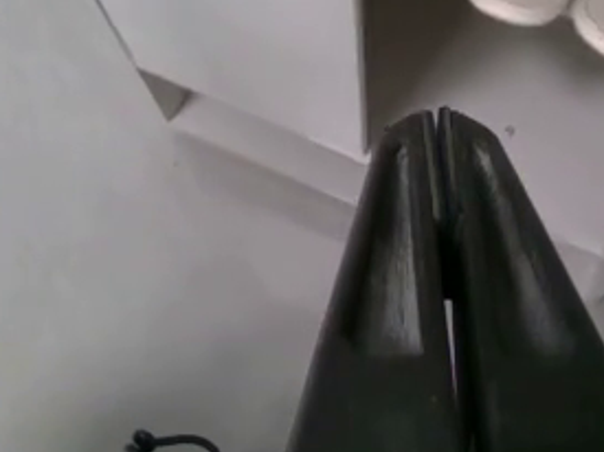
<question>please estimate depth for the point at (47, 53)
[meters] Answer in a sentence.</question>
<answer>It's 0.987m away.</answer>
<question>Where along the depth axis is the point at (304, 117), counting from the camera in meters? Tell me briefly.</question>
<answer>0.764m or so.</answer>
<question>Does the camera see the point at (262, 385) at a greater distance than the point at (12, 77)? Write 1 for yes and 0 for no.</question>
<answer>0</answer>
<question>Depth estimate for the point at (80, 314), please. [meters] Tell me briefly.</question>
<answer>0.860m or so.</answer>
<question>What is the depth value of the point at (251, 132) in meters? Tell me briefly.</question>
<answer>Roughly 0.863m from the viewpoint.</answer>
